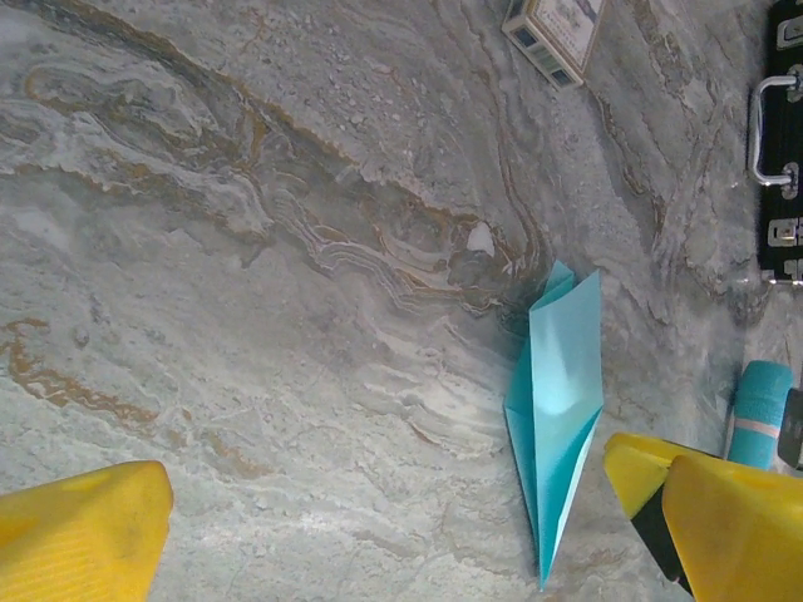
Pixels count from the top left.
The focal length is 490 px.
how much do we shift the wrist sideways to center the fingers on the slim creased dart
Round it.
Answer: 9 cm to the right, more or less.
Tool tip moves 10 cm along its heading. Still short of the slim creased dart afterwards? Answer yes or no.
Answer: Yes
